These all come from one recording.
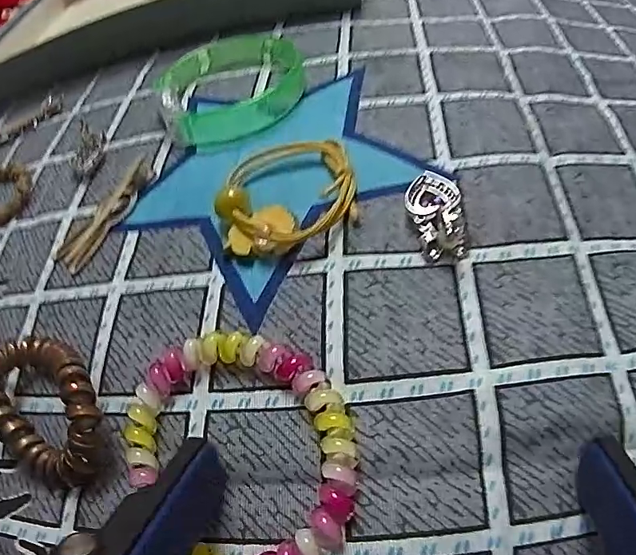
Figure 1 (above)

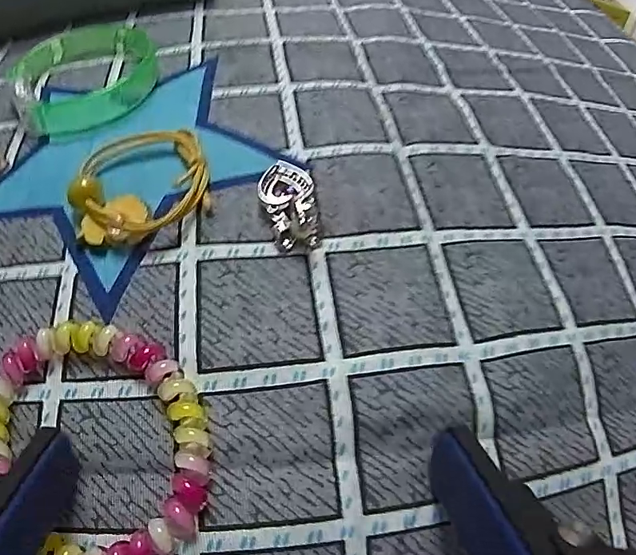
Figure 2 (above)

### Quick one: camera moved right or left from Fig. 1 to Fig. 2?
Right

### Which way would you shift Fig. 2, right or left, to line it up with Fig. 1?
Right

